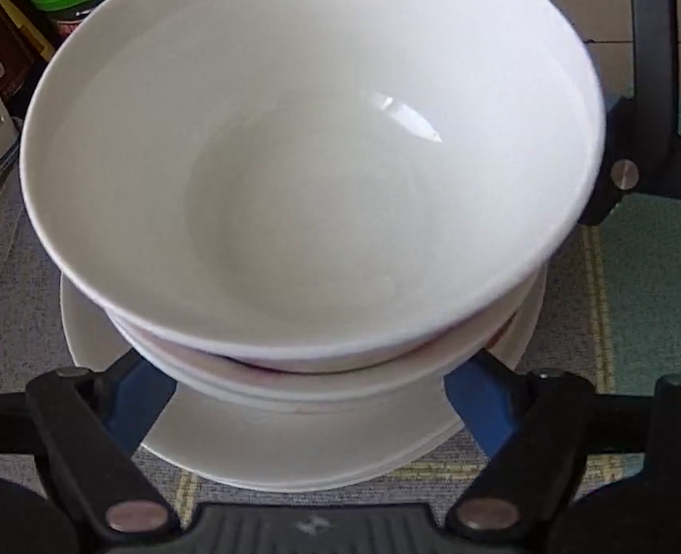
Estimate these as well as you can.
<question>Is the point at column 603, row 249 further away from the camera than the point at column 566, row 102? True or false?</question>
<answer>True.</answer>
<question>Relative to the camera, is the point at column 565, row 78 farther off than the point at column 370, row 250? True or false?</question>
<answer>False.</answer>
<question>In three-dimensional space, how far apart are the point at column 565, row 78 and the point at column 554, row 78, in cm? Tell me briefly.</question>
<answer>I get 0.4 cm.</answer>
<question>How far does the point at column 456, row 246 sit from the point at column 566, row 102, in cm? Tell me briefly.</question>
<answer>I'd say 4.0 cm.</answer>
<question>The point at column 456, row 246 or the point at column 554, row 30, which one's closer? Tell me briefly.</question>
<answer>The point at column 554, row 30, it seems.</answer>
